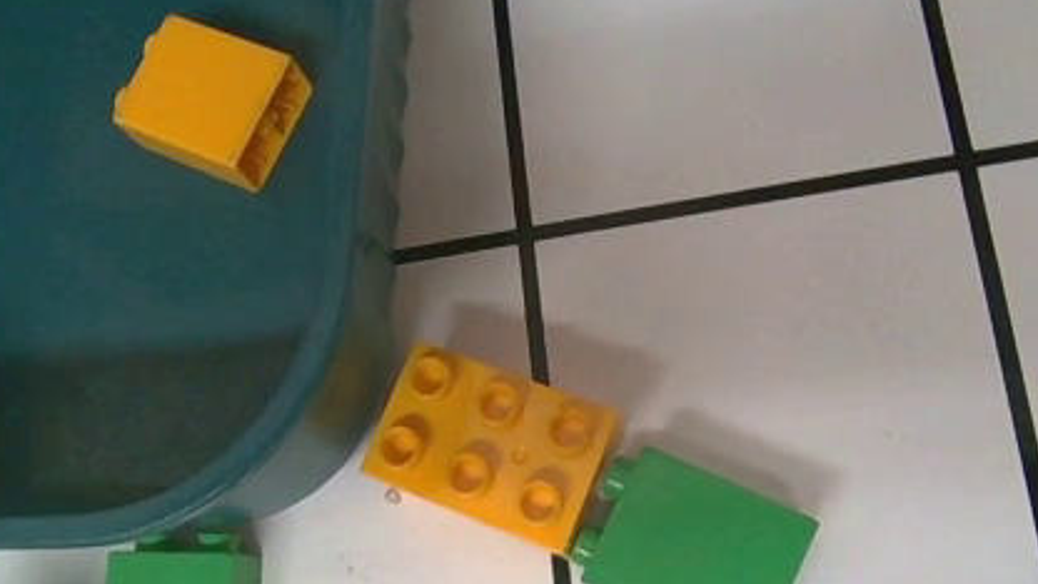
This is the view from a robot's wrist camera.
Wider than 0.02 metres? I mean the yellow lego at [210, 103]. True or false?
true
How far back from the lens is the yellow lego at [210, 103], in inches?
I'd estimate 9.5 inches.
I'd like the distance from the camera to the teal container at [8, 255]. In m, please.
About 0.262 metres.
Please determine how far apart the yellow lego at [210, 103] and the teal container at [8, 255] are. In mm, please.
approx 72 millimetres
